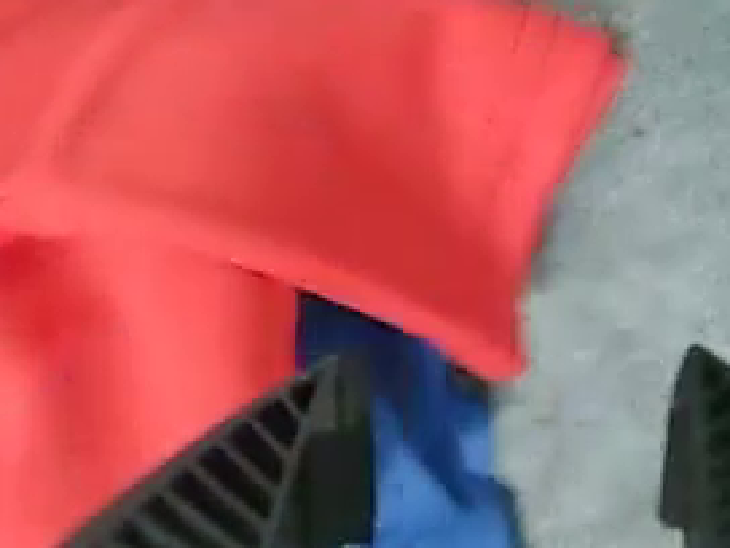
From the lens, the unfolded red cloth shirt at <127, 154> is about 20 cm away.
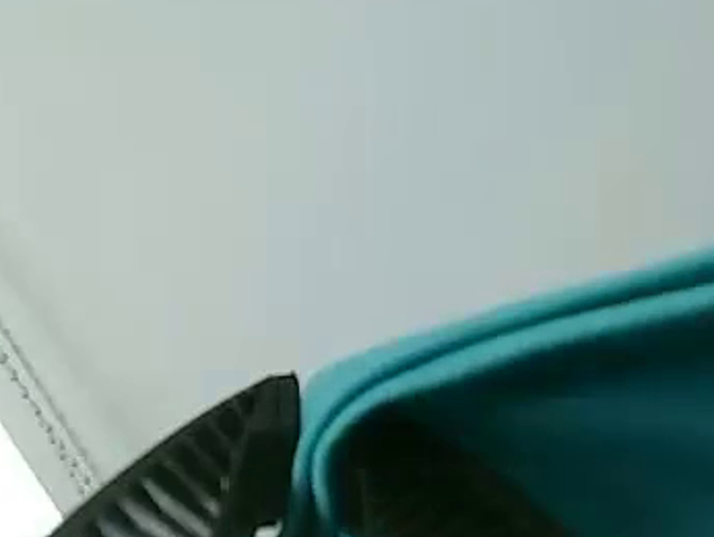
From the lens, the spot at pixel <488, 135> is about 50 cm away.
